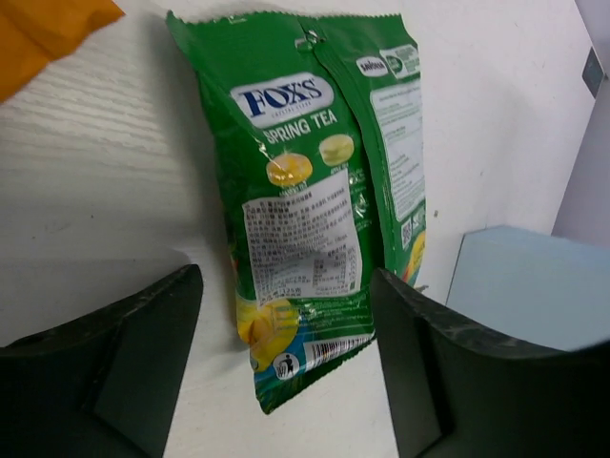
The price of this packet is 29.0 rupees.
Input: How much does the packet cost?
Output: The packet costs 29.0 rupees.
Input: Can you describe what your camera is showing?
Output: A green Fox's Spring Tea packet lies on a pale surface between two dark gripper fingers, with part of something orange at the upper left and a pale blue-grey object at the right.
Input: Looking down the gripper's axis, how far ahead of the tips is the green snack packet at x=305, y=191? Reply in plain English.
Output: Something like 1.6 centimeters.
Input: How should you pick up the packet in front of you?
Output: Close the fingers gently around its sides, since the soft wrapper could crumple or tear if squeezed too hard.
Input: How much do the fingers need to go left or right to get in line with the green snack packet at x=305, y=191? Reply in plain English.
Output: Close to 0.8 centimeters right.
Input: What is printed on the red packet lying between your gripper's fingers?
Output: The packet is actually green, not red, and it has the Fox's brand name and "Spring Tea" printed on it.
